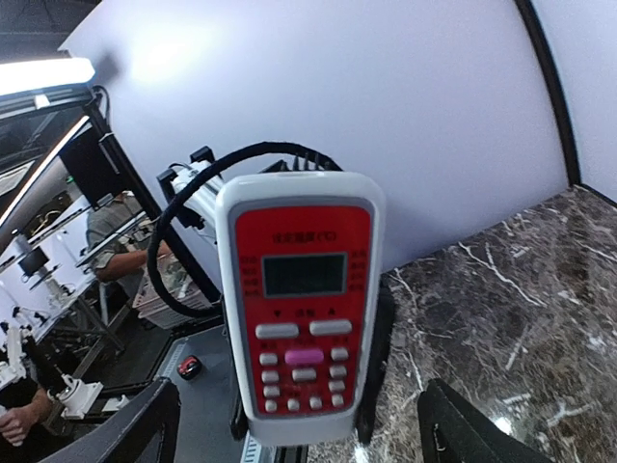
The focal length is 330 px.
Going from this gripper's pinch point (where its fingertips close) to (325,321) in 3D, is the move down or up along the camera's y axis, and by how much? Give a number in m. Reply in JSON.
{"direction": "up", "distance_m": 0.018}

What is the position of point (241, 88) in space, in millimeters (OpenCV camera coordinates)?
(-124, -308, 654)

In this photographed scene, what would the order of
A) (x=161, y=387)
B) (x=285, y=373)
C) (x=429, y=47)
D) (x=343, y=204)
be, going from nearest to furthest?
(x=161, y=387), (x=343, y=204), (x=285, y=373), (x=429, y=47)

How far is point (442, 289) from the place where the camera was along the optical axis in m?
0.604

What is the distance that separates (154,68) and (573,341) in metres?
0.948

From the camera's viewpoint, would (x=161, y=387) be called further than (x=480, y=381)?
No

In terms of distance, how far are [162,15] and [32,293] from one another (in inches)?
130.79

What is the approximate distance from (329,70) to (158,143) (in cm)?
42.6

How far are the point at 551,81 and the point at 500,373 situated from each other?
63.5cm

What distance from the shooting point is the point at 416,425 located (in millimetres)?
390

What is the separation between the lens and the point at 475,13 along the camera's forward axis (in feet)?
1.726

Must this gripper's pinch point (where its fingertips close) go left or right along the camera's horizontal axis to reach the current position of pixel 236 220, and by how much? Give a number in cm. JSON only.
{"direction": "left", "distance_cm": 2.1}

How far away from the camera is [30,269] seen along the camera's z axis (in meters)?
2.574

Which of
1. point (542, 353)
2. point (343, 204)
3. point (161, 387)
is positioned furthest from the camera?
point (542, 353)

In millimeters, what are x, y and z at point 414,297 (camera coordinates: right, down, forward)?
(231, 131, 632)

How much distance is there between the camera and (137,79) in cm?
65.9

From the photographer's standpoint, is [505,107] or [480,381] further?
[505,107]

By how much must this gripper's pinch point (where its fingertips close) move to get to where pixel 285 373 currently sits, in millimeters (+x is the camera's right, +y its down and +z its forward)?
(-6, 8, 38)

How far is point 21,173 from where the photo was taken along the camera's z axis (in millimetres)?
3448

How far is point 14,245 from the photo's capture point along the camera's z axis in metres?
2.551

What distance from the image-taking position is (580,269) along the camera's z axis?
42.6 cm

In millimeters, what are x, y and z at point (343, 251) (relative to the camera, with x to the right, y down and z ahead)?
(15, 6, 114)

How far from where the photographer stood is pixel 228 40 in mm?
609

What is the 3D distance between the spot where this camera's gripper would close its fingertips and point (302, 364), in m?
0.035

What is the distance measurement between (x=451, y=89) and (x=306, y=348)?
2.218 feet

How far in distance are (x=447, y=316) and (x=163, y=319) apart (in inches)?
35.17
